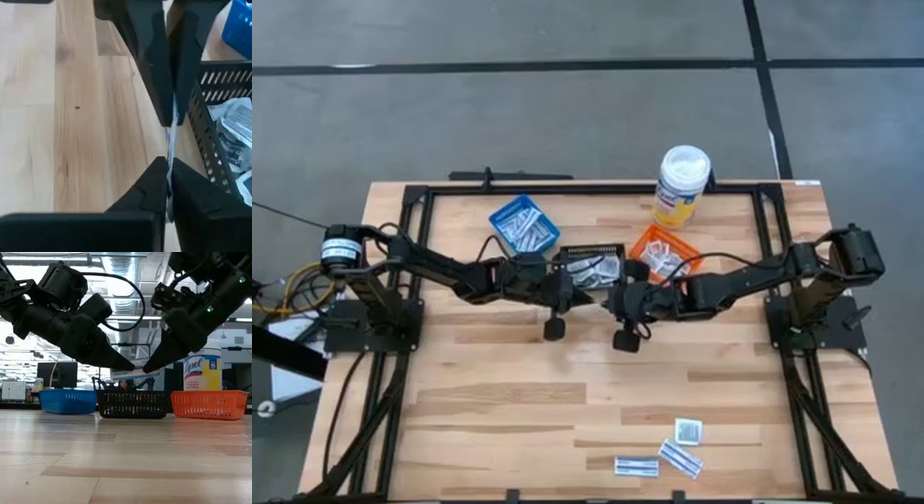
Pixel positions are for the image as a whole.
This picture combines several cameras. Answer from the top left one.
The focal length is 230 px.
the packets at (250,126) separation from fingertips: 5.0 in
